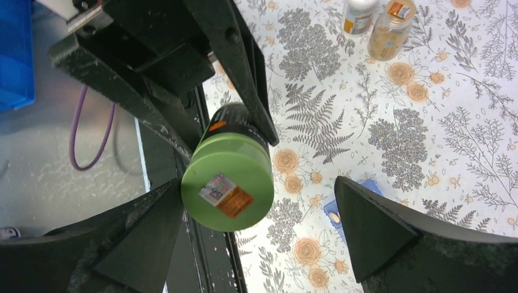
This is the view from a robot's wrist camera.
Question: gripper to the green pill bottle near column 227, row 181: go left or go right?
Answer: left

